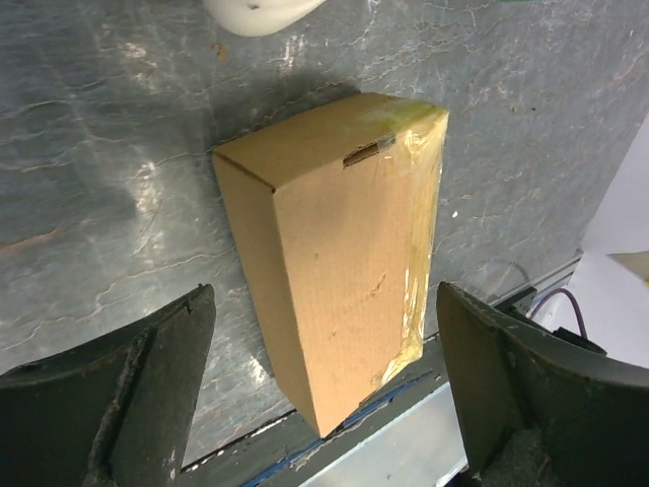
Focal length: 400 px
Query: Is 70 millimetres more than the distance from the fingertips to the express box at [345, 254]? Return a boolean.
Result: true
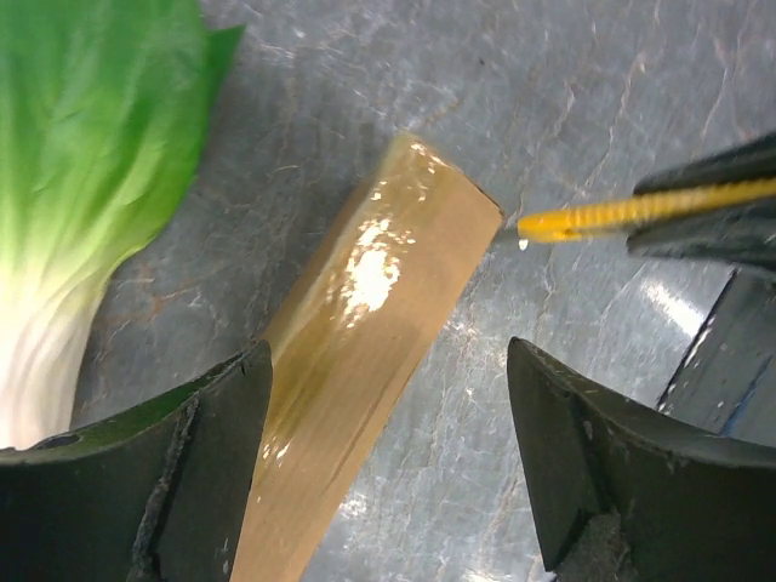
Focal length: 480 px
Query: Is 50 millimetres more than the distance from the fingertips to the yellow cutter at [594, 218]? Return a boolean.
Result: false
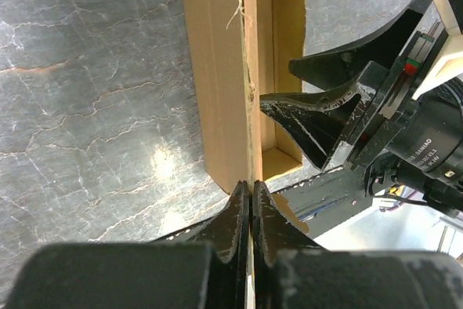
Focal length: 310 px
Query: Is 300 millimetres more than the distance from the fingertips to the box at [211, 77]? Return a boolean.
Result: true
